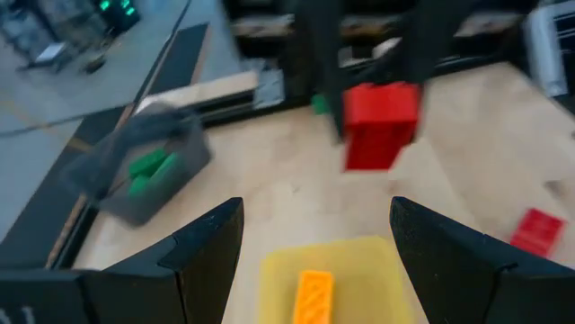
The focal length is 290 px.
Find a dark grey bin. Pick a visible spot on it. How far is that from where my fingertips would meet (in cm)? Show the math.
Where the fingertips would meet: pixel (316, 216), depth ~ 11.0 cm
Dark grey bin: pixel (166, 129), depth ~ 54.7 cm
Ahead = object depth - fingertip depth = 54.7 - 11.0 = 43.7 cm
Right of the fingertips ~ -24.2 cm
Down from the fingertips ~ -8.7 cm
Straight-line distance = sqrt(ahead**2 + right**2 + down**2) = sqrt(43.7**2 + (-24.2)**2 + (-8.7)**2) = 50.7 cm
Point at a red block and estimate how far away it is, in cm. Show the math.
Pixel: (380, 104)
Edges: (346, 126), (415, 126)
Span in the image = 415 - 346 = 69 px
True span ~ 3.2 cm
Depth = focal length * true span / span in the image = 290 * 3.2 / 69 = 13.4 cm
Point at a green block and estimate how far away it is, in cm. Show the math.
Pixel: (145, 166)
Edges: (130, 174), (166, 156)
Span in the image = sqrt((166 - 130)**2 + (174 - 156)**2) = 40 px
True span ~ 6.4 cm
Depth = focal length * true span / span in the image = 290 * 6.4 / 40 = 46.4 cm
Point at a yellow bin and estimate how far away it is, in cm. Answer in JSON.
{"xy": [360, 260], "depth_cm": 29.1}
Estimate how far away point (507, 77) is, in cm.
45.8
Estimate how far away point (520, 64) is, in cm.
46.9
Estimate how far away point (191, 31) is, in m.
3.333
